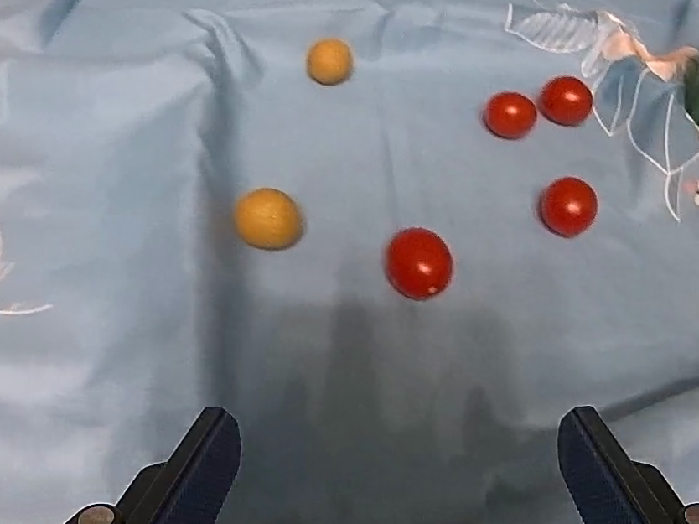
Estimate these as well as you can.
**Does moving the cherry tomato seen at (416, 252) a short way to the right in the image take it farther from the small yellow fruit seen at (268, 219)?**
yes

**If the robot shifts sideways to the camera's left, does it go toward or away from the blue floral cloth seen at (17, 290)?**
toward

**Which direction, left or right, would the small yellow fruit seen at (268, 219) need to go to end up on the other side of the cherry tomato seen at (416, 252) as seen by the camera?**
right

